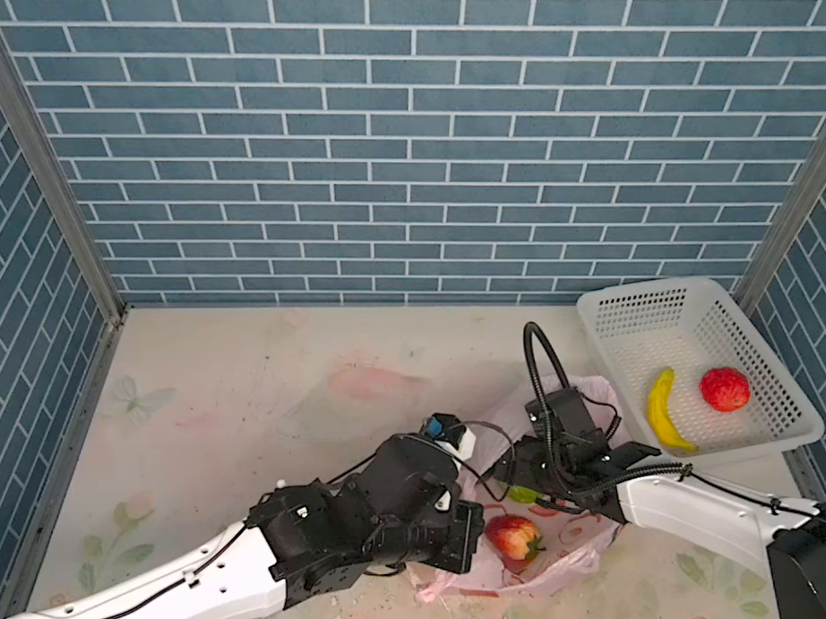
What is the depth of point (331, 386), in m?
1.125
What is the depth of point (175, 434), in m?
1.073
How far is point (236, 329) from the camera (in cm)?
122.5
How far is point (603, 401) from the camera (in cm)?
83.4
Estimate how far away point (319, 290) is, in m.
1.259
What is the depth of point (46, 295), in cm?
106.2
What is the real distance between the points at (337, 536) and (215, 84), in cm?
72.1
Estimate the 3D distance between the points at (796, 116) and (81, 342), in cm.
123.1
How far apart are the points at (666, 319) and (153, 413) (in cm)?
90.5
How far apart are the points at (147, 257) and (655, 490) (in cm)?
95.7
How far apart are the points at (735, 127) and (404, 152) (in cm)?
50.4
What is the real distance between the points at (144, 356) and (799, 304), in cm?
113.4
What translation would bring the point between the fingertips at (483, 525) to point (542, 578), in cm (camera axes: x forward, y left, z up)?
0.8, -6.7, -6.1
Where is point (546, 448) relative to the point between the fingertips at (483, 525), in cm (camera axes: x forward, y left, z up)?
0.9, -7.2, 8.3
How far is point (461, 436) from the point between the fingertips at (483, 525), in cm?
11.9
